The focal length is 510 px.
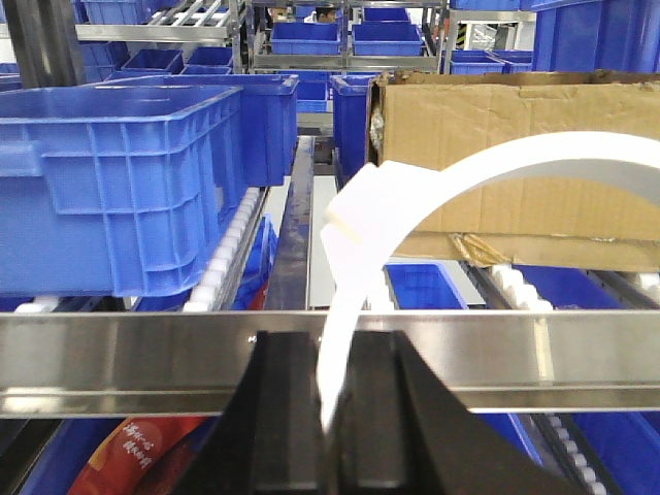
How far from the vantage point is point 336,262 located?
0.381 feet

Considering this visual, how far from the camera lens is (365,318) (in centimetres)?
59.2

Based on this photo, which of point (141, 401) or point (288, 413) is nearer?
point (288, 413)

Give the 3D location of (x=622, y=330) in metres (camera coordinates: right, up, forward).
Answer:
(0.232, -0.079, 0.419)

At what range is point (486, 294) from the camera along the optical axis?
2.854ft

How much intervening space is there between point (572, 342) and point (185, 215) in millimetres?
347

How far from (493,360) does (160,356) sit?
0.266 metres

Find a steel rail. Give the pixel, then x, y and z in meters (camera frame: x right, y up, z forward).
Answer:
(156, 361), at (-0.138, -0.104, 0.418)

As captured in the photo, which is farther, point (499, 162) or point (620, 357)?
point (620, 357)

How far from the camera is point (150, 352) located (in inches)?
16.37

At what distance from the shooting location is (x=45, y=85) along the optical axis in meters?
1.962

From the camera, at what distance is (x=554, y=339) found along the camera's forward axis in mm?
421

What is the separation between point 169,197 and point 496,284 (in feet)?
1.363

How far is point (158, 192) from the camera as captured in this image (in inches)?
17.78

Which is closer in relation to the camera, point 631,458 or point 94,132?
point 94,132

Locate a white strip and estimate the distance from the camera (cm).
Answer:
(413,205), 10.9 cm

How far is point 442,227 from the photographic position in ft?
1.805

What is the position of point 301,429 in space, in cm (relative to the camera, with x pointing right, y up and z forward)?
(-0.4, -3.1, 8.3)

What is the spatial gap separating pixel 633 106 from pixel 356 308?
0.483 m
